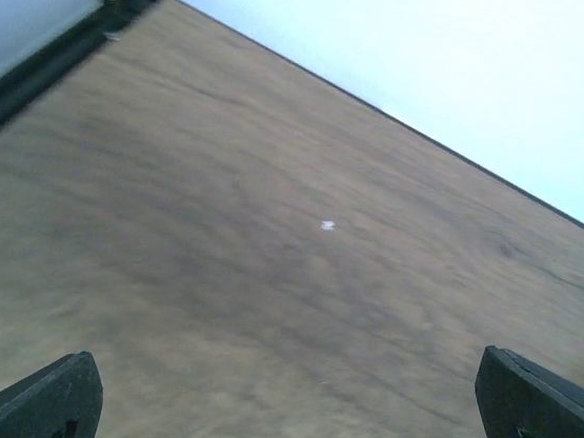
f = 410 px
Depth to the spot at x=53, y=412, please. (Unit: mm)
75mm.
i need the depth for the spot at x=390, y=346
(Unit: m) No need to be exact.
It's 0.27m away.
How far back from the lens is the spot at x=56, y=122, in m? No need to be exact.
Approximately 0.27m.
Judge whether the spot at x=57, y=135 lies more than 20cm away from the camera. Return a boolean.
true
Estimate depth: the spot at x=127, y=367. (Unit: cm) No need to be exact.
Depth: 20cm.
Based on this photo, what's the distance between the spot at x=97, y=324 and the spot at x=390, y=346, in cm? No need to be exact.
The distance is about 18cm.
